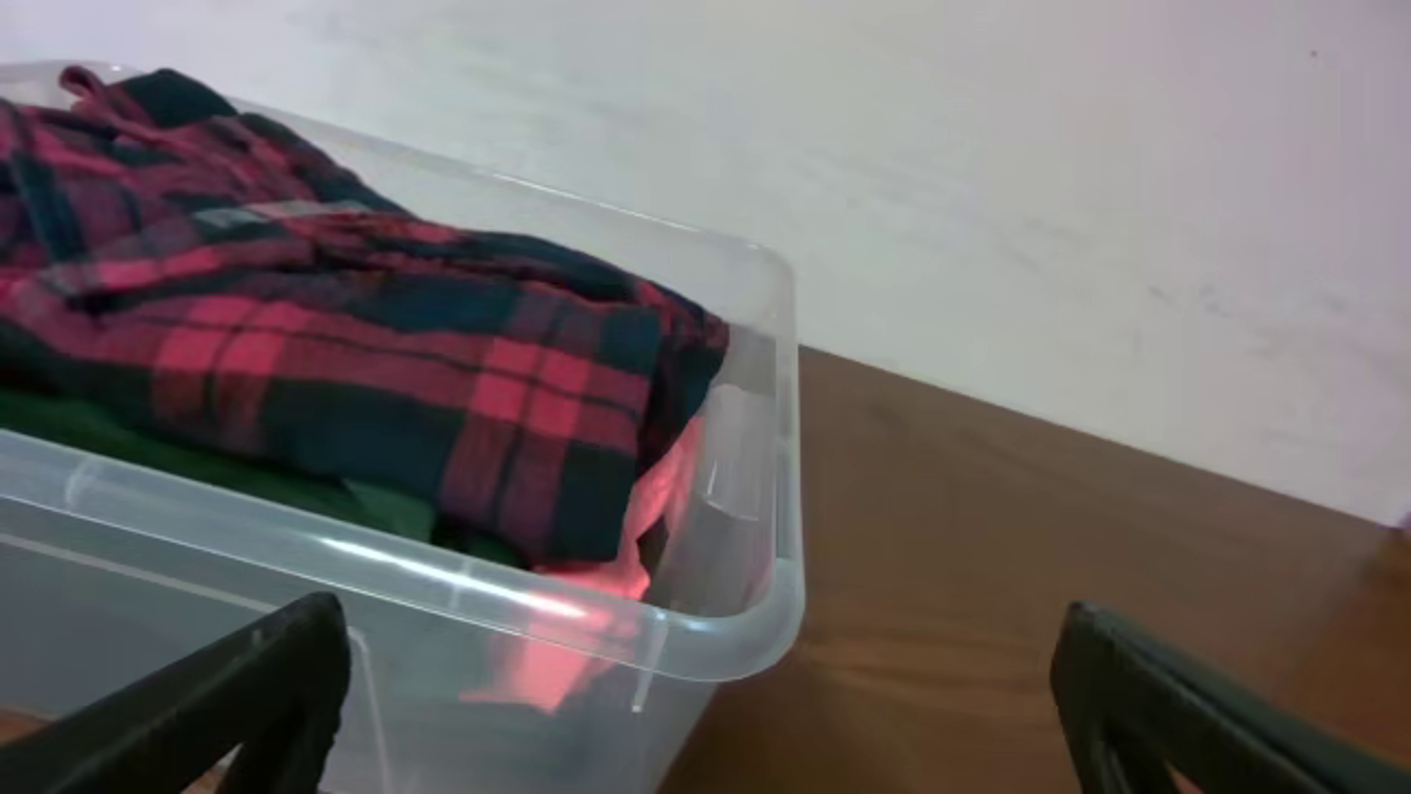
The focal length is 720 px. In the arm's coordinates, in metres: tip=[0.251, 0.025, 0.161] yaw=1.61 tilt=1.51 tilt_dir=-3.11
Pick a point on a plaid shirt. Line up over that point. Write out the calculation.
Plaid shirt: pixel (331, 351)
Where the gripper would land: below the image
Gap right in the image ≈ -0.098 m
Gap up in the image ≈ 0.108 m
Image right, in the arm's axes = (cos(yaw), sin(yaw)) = (cos(1.61), sin(1.61)) = (-0.039, 0.999)
Image up, in the arm's axes = (-sin(yaw), cos(yaw)) = (-0.999, -0.039)
Move = gap right × image right + gap up × image up = -0.098 × (-0.039, 0.999) + 0.108 × (-0.999, -0.039) = (-0.104, -0.102) m
New position = tip + move = (0.251, 0.025) + (-0.104, -0.102) = (0.147, -0.077) m
Length of the move = √((-0.104)² + (-0.102)²) = 0.146 m
Lined up to begin with (within 0.02 m)? 0.146 ≥ 0.02, so no
